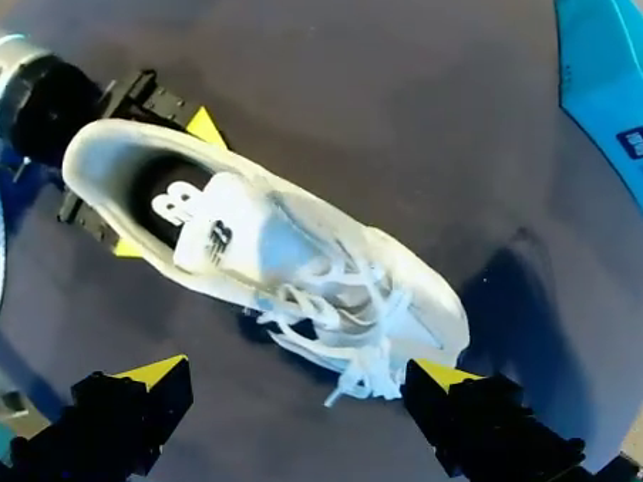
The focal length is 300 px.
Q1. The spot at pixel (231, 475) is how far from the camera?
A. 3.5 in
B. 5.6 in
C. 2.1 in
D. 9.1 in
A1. D.

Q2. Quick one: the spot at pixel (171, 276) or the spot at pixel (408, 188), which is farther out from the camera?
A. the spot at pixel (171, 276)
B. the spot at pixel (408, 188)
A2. B.

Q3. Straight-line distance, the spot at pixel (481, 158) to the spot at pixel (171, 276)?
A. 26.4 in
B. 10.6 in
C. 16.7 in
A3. B.

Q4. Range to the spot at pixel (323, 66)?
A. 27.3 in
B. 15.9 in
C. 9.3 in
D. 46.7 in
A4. C.

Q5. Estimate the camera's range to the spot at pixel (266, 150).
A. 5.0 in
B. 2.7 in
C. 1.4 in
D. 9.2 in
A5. D.

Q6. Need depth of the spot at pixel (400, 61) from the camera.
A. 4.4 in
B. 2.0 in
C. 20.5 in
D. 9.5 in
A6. D.

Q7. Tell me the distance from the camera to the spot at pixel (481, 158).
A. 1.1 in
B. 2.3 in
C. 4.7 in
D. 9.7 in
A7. D.

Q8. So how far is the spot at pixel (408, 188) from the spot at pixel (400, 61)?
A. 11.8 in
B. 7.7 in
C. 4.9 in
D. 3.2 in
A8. C.

